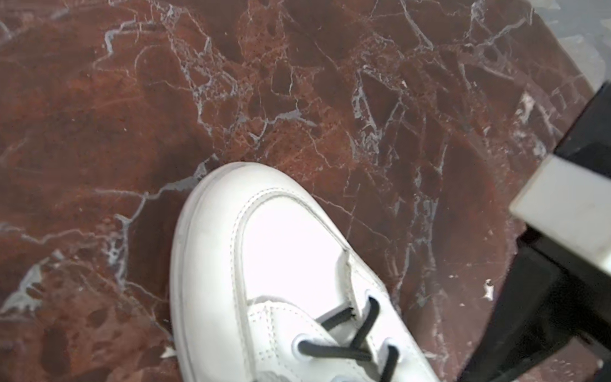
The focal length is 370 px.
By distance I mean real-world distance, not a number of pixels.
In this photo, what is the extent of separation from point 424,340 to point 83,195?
210 millimetres

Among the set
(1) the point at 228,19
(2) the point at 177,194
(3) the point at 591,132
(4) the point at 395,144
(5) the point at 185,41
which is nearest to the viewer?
(3) the point at 591,132

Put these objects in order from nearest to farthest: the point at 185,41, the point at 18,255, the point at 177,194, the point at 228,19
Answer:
the point at 18,255
the point at 177,194
the point at 185,41
the point at 228,19

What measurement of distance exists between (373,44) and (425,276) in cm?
18.2

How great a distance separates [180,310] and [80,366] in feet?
0.148

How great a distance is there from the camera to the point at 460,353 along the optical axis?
252 millimetres

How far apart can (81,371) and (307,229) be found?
10.7 cm

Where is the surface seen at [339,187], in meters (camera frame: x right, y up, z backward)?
(0.021, 0.002, -0.249)

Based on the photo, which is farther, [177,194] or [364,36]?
[364,36]

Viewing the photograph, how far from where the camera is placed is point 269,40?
263 mm

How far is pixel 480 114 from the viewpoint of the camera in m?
0.371

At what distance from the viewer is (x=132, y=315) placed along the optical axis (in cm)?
15.9

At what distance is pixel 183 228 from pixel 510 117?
14.23 inches

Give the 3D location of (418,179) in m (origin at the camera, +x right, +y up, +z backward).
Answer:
(0.084, 0.008, -0.292)

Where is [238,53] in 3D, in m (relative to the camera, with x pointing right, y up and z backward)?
(-0.045, 0.084, -0.244)

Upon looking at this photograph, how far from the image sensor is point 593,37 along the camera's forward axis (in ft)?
1.908

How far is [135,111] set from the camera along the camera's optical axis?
0.193m

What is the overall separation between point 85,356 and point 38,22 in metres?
0.157

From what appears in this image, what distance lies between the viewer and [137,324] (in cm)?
15.9

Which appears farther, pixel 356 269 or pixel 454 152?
pixel 454 152

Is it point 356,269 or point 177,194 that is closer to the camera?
point 356,269

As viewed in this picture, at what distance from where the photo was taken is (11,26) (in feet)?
0.572

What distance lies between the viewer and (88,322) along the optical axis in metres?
0.150
